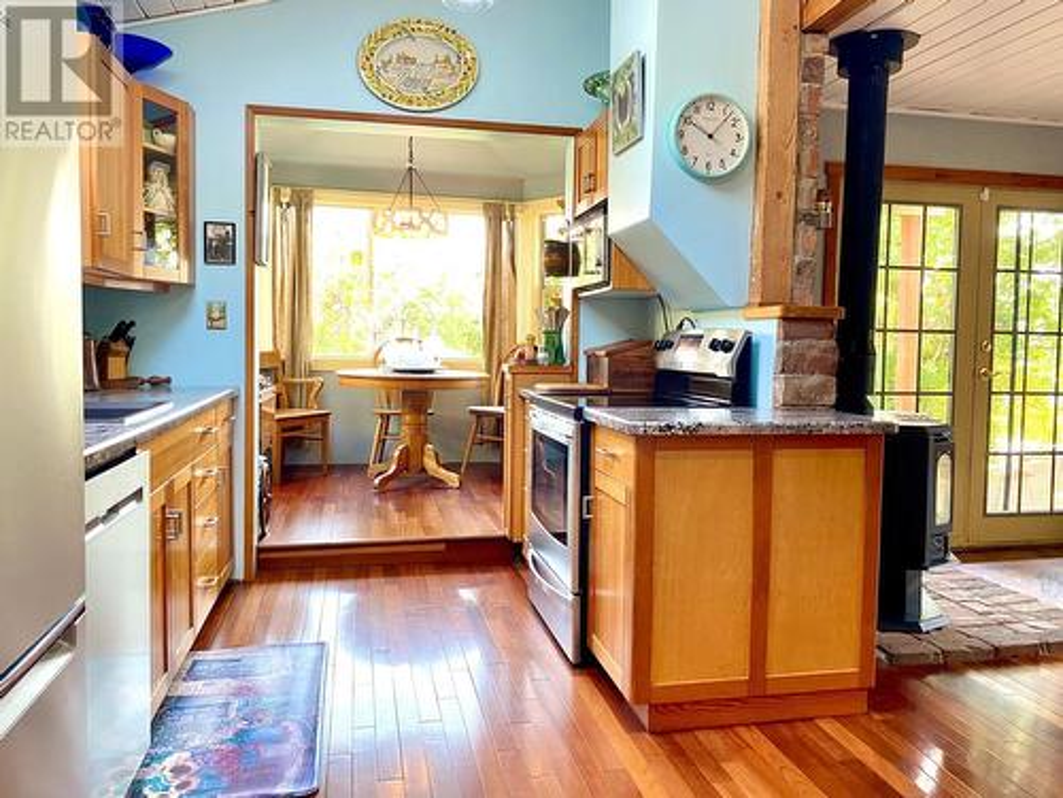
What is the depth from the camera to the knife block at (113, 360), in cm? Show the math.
Edge pixels: (110, 339), (110, 385)
Physical size across the line of sight ≈ 19.3 cm
Size in the image = 385 − 339 = 46 px
Focal length ≈ 790 px
Depth = focal length × physical size / size in the image = 790 × 19.3 / 46 = 331.5 cm
